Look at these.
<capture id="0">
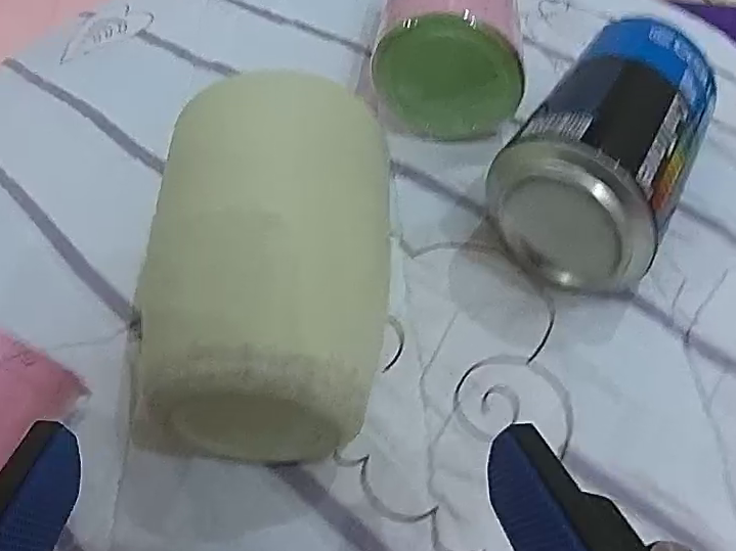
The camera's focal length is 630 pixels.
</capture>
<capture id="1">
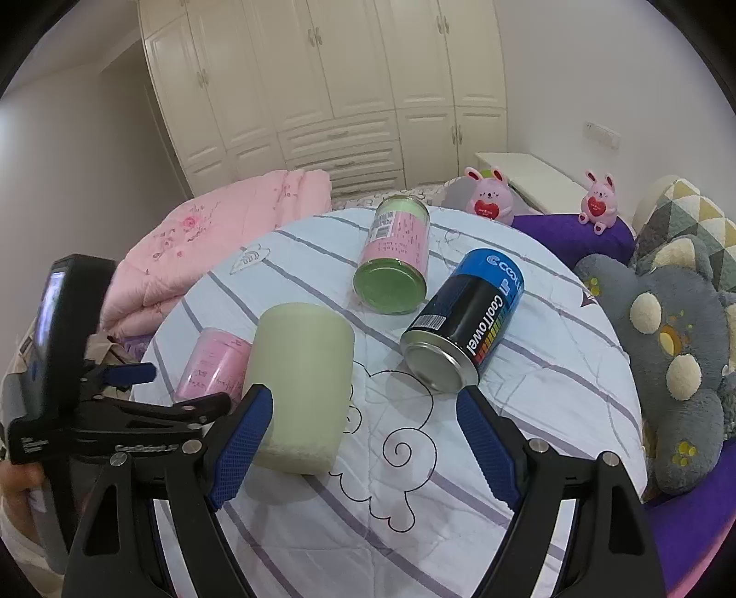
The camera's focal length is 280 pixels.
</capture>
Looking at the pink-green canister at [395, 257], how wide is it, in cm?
6.2 cm
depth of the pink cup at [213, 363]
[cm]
19.7 cm
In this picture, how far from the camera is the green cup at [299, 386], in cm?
16.2 cm
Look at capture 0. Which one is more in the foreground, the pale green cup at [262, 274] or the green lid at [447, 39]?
The pale green cup
